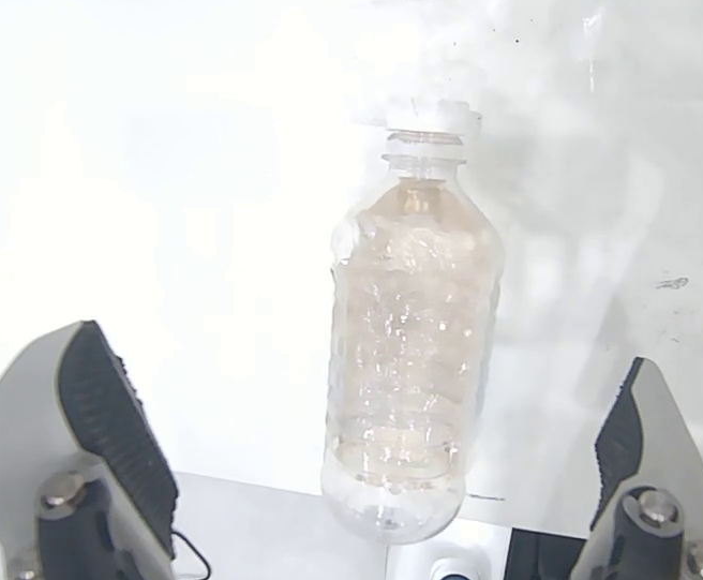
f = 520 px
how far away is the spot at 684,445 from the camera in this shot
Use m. 0.096m.
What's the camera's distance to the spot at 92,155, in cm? 25.6cm.
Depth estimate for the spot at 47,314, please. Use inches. 11.4in.
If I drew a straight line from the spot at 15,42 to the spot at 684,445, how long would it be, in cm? 30.6cm.
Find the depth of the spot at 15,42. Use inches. 9.7in.
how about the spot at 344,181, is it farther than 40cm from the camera No.
